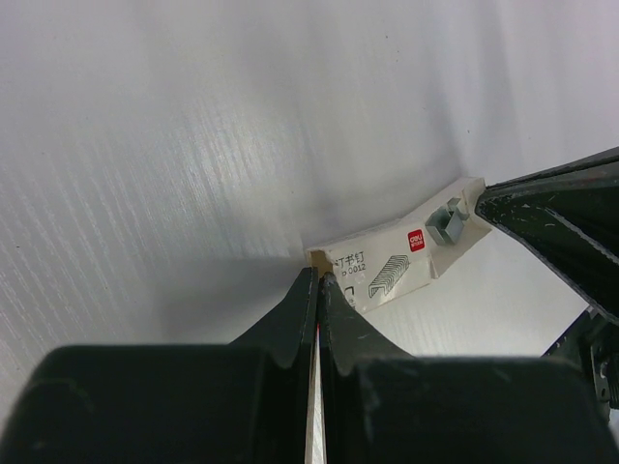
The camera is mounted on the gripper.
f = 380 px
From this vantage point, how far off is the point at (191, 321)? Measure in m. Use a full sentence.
From where the picture was taken, the point at (191, 321) is about 0.127 m away.
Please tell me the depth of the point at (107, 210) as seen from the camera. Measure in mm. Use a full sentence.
From the lens, the point at (107, 210) is about 111 mm away.
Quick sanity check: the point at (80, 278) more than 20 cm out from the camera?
Nope.
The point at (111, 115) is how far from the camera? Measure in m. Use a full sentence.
The estimated depth of the point at (111, 115) from the camera is 0.109 m.
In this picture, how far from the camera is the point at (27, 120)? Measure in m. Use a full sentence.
The point at (27, 120) sits 0.099 m from the camera.
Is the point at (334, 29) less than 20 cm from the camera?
Yep.
